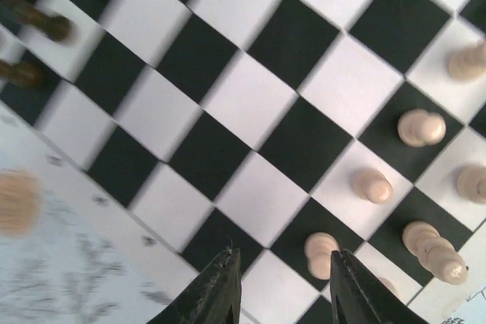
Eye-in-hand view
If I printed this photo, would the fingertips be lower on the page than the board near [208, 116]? yes
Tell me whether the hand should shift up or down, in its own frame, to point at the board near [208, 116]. up
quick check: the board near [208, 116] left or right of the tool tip left
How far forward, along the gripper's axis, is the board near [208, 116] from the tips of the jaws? about 82 mm
